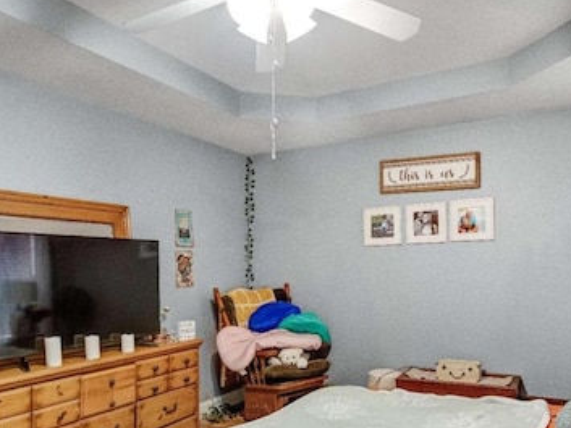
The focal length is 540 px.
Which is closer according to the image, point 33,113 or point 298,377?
point 33,113

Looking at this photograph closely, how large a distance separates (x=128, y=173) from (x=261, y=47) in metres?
1.97

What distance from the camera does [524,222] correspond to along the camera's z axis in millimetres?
4118

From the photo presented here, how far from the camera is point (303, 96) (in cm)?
430

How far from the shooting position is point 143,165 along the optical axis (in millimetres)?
4116

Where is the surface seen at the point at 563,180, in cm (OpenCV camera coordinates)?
(204, -24, 401)

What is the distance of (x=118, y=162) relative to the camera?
3.91 m

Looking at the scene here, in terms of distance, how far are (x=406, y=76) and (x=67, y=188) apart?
2.45m

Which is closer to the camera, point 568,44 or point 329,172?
point 568,44

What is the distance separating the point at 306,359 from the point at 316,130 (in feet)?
6.15

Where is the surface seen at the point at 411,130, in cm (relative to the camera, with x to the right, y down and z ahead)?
(105, -69, 457)

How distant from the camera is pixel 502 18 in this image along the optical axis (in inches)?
118

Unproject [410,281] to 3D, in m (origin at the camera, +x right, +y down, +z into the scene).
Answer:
(1.04, 0.57, 4.50)

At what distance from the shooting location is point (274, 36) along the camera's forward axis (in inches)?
88.8

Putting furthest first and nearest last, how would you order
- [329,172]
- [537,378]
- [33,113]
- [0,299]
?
[329,172]
[537,378]
[33,113]
[0,299]

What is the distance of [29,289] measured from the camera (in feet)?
9.49

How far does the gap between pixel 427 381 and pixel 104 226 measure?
8.44 feet

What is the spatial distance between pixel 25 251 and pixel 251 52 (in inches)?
70.1

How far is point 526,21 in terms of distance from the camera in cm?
304

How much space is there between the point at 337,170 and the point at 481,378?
2.11 m

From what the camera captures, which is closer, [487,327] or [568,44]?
[568,44]

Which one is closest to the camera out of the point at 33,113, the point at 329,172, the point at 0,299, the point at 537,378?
the point at 0,299

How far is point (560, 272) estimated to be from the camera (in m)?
3.97
